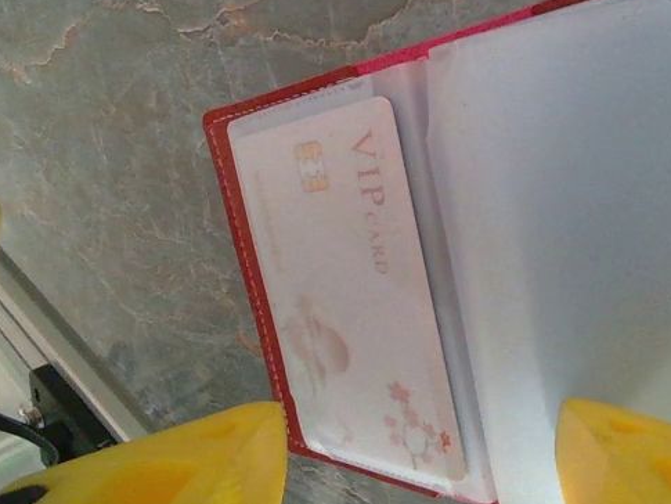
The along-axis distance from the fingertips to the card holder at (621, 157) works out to 1.3 centimeters.
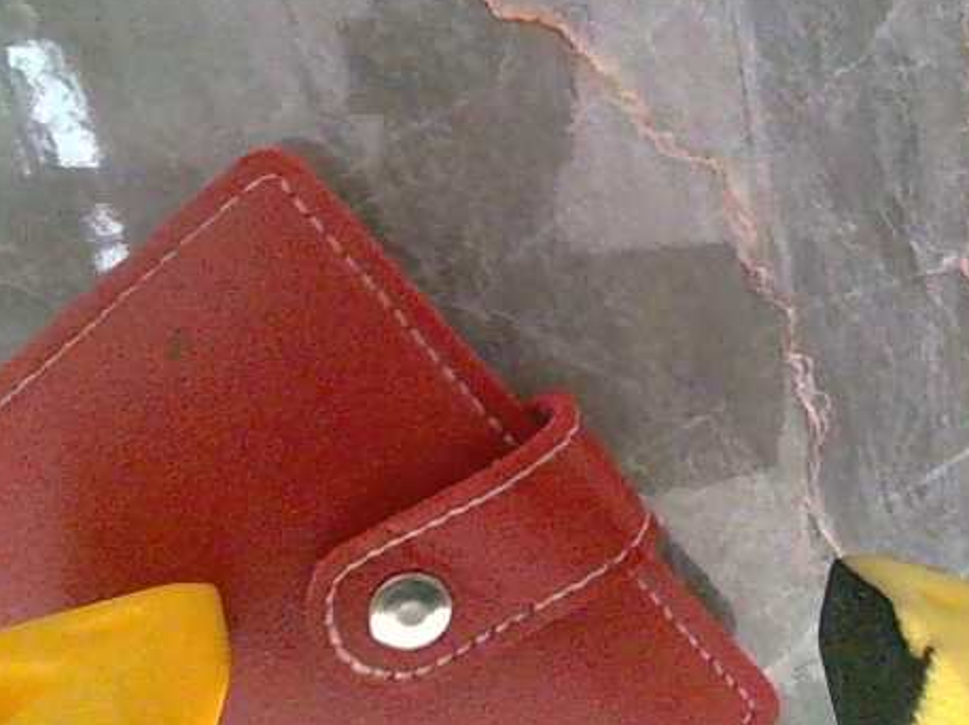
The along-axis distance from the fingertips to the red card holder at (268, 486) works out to 1.1 centimeters.
